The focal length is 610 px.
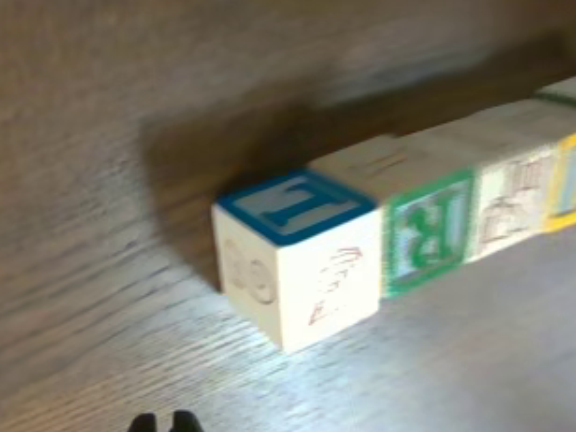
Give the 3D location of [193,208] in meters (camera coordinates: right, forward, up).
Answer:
(-0.024, 0.153, 0.002)

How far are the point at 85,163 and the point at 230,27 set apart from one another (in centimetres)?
4.6

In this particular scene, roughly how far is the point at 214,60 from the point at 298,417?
0.413 feet

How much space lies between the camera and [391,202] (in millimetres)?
149

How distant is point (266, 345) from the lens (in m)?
0.187

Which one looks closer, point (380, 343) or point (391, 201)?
point (391, 201)

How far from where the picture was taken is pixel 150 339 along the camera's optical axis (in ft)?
0.523

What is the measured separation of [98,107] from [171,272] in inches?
1.91

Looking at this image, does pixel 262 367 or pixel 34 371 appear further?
pixel 262 367

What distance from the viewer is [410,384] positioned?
24.0 cm

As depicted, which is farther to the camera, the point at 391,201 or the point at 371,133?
the point at 371,133

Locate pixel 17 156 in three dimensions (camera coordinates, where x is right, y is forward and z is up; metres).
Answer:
(-0.057, 0.121, 0.013)

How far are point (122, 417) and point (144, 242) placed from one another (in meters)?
0.054

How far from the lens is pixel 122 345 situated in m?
0.155

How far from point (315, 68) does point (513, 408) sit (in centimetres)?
20.6

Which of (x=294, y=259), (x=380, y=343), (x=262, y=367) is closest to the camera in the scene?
(x=294, y=259)

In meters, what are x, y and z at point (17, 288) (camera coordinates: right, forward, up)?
(-0.062, 0.131, -0.017)

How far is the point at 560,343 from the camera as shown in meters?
0.295

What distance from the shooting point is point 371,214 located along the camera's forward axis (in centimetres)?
14.5

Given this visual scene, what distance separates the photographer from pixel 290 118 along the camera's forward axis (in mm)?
161

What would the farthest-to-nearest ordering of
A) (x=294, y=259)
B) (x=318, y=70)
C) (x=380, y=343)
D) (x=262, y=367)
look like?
(x=380, y=343)
(x=262, y=367)
(x=318, y=70)
(x=294, y=259)

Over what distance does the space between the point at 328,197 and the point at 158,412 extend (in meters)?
0.079

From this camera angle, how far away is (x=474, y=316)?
9.70 inches
